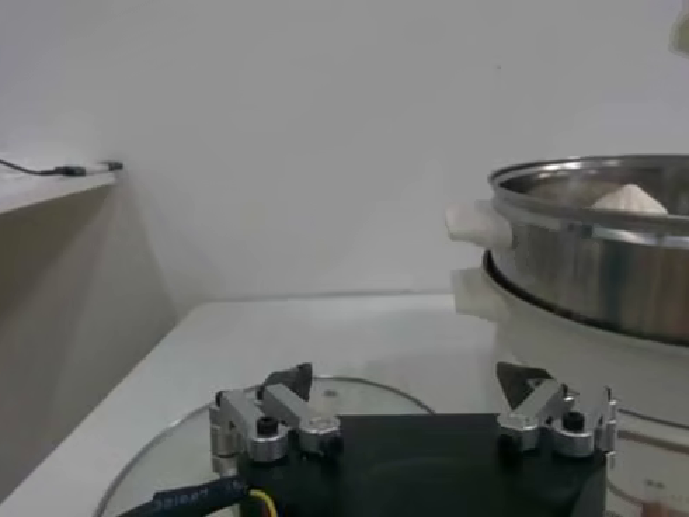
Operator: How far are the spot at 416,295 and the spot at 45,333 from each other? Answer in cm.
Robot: 61.8 centimeters
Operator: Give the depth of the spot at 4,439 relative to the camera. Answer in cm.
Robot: 88.0 centimeters
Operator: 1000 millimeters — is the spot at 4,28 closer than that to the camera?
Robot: yes
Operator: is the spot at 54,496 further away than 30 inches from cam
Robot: no
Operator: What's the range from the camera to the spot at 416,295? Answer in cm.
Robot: 70.4 centimeters
